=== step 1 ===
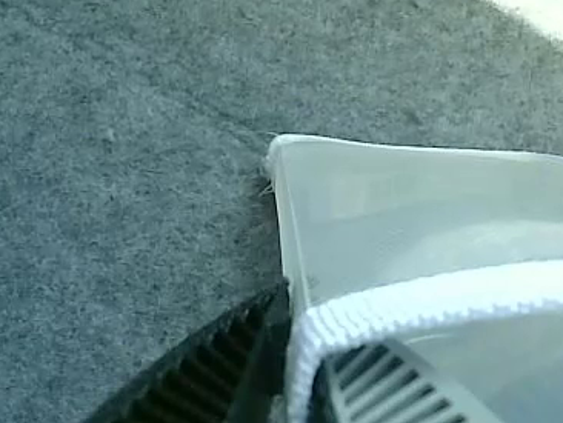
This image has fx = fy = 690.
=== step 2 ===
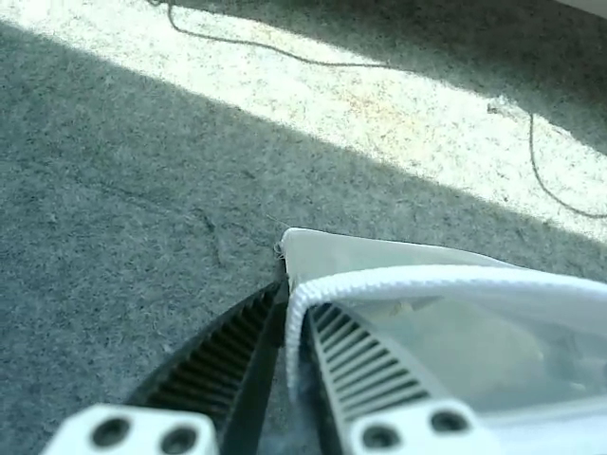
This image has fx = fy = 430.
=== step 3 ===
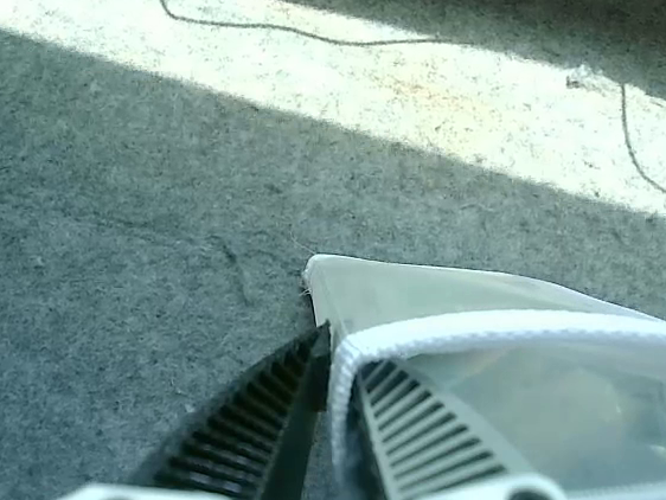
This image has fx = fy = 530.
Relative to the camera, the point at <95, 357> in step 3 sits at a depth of 11.5 inches.
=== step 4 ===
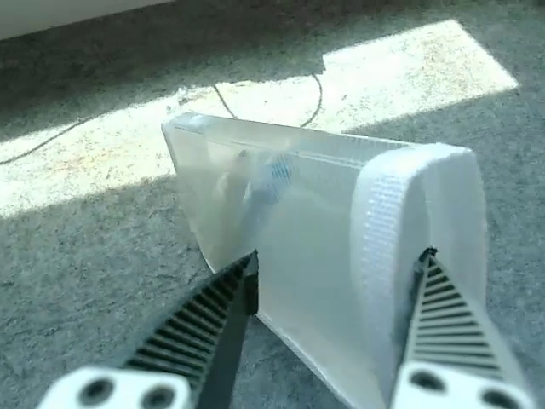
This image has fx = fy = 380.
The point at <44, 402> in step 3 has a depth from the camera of 11.2 inches.
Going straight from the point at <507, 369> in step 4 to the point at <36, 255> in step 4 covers 12.8 inches.
